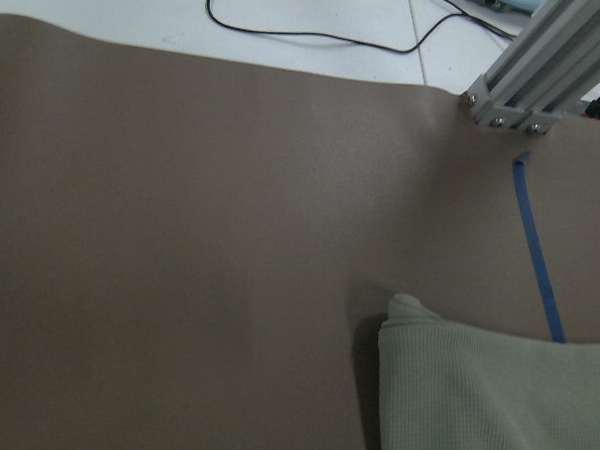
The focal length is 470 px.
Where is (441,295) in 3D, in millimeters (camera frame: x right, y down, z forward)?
(88, 44, 295)

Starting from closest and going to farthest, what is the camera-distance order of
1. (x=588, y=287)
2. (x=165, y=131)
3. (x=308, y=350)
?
1. (x=308, y=350)
2. (x=165, y=131)
3. (x=588, y=287)

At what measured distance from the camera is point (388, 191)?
0.318m

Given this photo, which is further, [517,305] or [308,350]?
[517,305]

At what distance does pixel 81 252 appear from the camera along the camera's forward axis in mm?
250

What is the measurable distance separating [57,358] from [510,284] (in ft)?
0.889

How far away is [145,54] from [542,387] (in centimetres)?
33.2

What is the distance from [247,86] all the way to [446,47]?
33.7 centimetres

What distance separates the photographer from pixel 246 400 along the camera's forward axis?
9.43 inches

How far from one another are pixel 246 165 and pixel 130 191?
72mm

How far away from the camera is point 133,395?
22.8 centimetres

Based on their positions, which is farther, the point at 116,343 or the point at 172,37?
the point at 172,37

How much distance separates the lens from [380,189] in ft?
1.042

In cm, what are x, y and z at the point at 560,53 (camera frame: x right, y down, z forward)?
(16.6, -10.9, 30.0)

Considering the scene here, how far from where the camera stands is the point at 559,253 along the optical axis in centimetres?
33.3

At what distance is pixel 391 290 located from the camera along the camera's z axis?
287mm

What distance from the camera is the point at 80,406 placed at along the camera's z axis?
0.220 metres

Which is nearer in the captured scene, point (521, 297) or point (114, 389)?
point (114, 389)

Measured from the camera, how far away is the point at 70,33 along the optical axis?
309 mm

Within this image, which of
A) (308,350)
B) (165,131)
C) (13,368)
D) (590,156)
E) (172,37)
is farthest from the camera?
(172,37)

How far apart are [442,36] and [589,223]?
0.318 m

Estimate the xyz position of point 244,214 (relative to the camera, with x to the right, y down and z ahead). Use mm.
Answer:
(-34, -6, 284)

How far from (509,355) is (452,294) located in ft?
0.158
